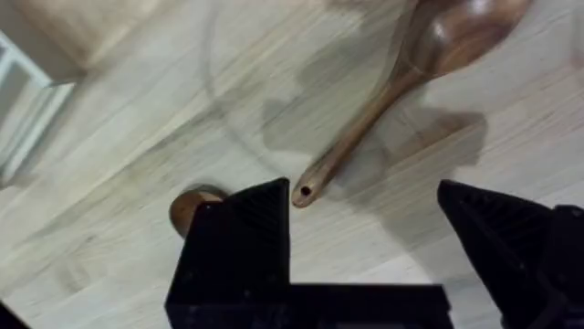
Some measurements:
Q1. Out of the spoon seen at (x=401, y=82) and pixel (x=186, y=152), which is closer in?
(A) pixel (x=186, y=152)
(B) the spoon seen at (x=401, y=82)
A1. B

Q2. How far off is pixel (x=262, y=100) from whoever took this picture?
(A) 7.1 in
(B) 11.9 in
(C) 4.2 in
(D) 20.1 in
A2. B

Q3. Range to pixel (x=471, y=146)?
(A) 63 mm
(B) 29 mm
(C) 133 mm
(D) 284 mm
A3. D

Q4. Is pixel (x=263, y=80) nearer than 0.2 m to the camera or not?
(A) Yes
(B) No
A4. B

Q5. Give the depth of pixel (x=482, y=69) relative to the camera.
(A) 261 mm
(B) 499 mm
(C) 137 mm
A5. A

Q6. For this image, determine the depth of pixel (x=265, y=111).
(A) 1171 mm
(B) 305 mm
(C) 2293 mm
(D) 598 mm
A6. B

